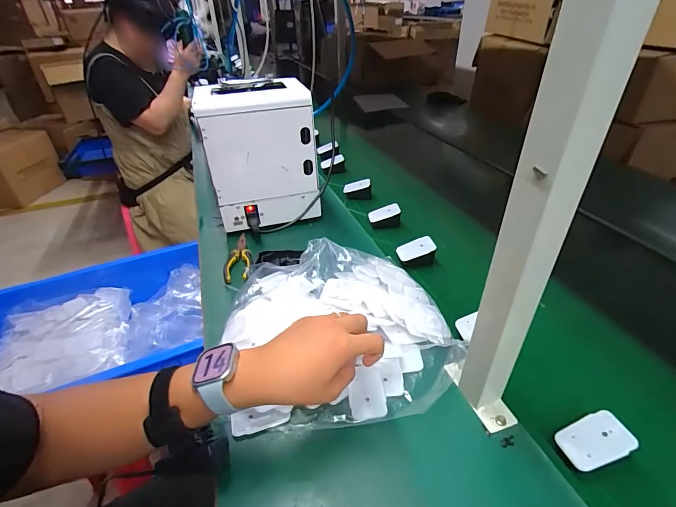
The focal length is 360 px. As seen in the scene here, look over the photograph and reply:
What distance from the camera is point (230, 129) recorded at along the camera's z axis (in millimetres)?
668

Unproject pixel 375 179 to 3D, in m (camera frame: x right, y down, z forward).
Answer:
(0.109, -0.214, 1.054)

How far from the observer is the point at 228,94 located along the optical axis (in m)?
0.675

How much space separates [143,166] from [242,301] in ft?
3.585

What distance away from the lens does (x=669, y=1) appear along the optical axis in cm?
103.5

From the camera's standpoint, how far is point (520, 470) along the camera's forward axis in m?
0.385

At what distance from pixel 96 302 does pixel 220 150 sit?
20.56 inches

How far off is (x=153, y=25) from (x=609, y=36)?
1.410m

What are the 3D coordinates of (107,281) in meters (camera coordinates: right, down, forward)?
(-0.601, 0.073, 0.945)

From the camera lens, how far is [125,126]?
4.191 feet

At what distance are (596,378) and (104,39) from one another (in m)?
1.679

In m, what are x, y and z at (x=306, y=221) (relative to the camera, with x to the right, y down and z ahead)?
(-0.071, -0.072, 0.816)

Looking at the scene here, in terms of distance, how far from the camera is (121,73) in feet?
4.037

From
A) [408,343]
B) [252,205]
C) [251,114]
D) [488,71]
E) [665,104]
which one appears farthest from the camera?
[488,71]

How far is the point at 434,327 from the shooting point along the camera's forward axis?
52.4 centimetres

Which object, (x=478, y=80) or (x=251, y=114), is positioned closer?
(x=251, y=114)

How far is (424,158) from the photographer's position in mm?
2515

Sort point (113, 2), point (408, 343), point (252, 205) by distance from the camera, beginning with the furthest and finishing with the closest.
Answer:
1. point (113, 2)
2. point (252, 205)
3. point (408, 343)

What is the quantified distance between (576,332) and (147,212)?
1465 millimetres

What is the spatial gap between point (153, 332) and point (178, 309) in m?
0.094

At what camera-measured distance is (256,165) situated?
72.6 centimetres

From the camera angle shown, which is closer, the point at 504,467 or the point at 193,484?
the point at 504,467

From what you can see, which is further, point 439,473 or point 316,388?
point 439,473
